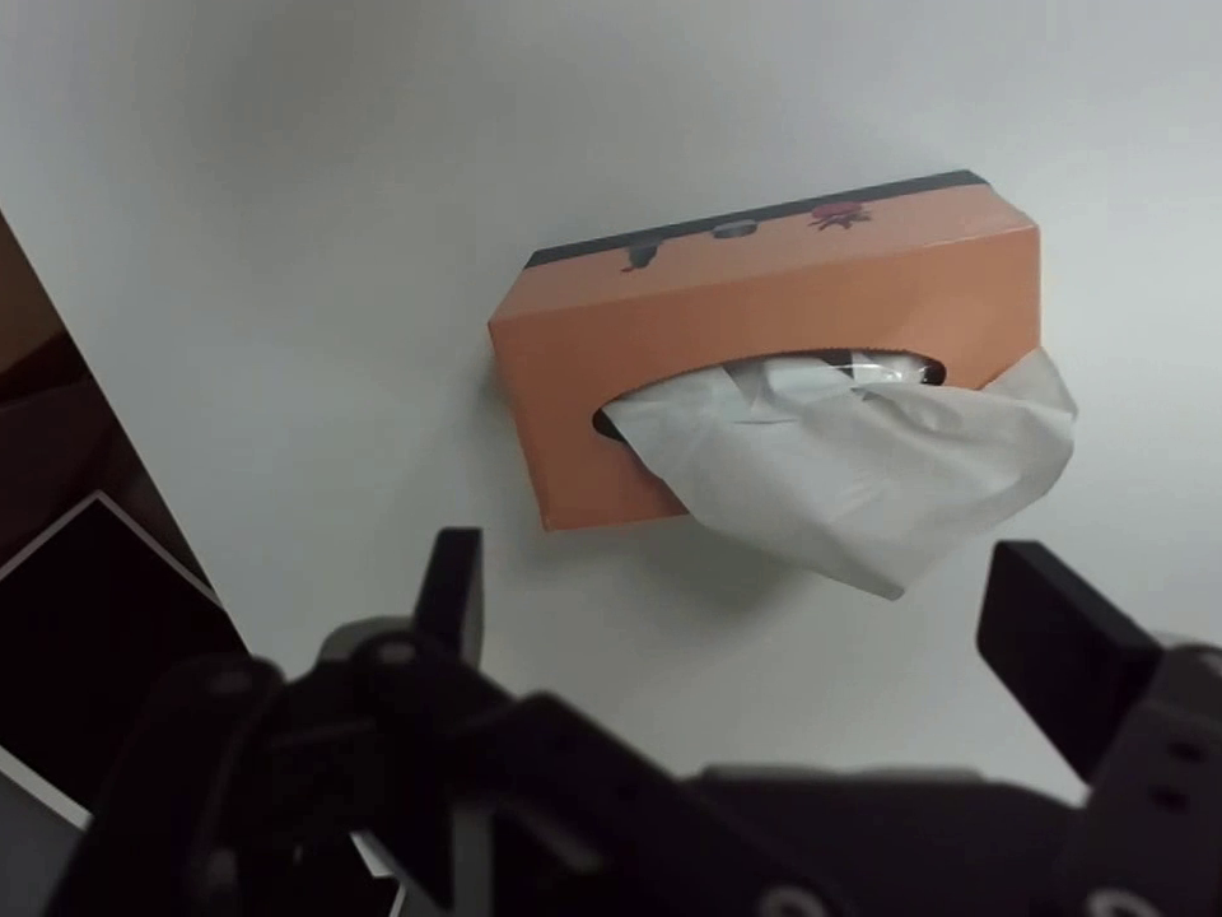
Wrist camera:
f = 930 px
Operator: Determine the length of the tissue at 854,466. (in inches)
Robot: The estimated length of the tissue at 854,466 is 6.4 inches.
